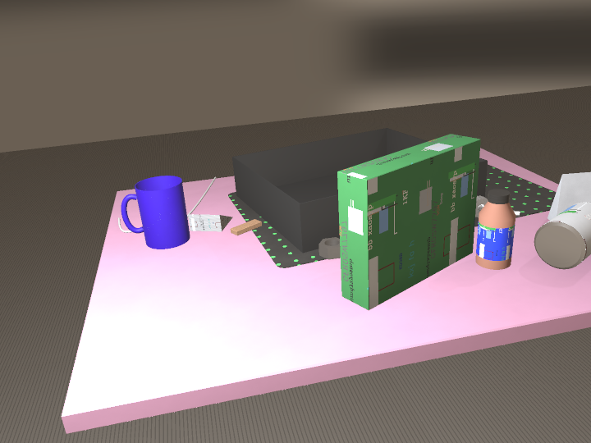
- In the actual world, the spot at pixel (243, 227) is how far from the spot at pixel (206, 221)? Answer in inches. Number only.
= 3
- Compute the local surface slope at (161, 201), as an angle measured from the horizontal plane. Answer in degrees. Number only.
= 89
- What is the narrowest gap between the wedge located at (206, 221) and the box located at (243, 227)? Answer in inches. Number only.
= 1
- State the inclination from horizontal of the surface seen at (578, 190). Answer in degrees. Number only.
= 90
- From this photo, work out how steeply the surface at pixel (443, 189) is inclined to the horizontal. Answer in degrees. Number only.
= 90
